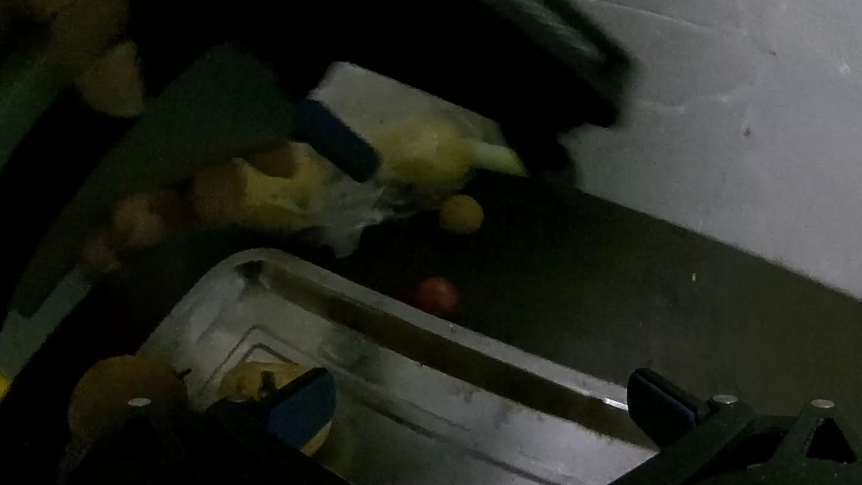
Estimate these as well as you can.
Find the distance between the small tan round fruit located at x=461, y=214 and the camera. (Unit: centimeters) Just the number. 26.2
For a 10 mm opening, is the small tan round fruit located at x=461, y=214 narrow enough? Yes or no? No.
